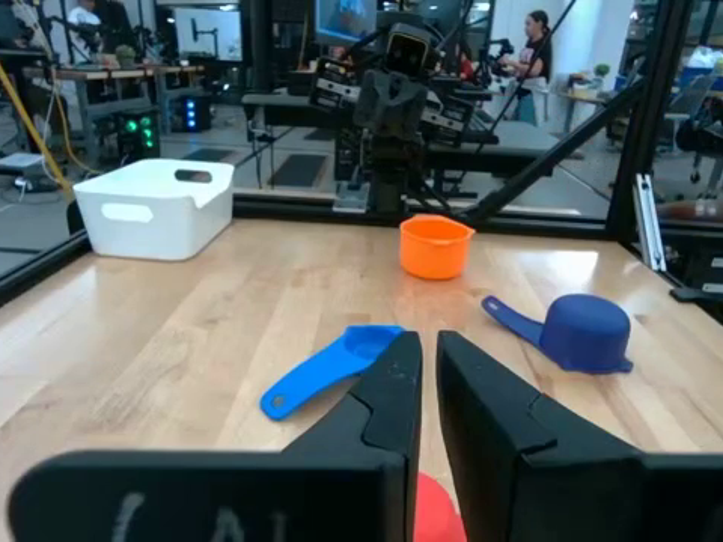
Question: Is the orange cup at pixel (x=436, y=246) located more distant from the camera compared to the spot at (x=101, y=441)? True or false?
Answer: True

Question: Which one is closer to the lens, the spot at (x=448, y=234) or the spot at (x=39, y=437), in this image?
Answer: The spot at (x=39, y=437) is nearer the lens.

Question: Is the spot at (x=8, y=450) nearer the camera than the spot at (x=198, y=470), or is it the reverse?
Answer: I'd say the spot at (x=198, y=470).

